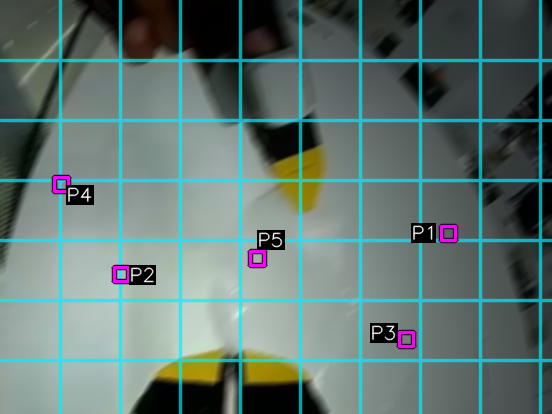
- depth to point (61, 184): 15 cm
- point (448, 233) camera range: 47 cm
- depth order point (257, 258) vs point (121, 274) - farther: point (257, 258)
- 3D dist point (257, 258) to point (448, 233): 43 cm
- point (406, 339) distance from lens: 26 cm
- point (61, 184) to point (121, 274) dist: 8 cm
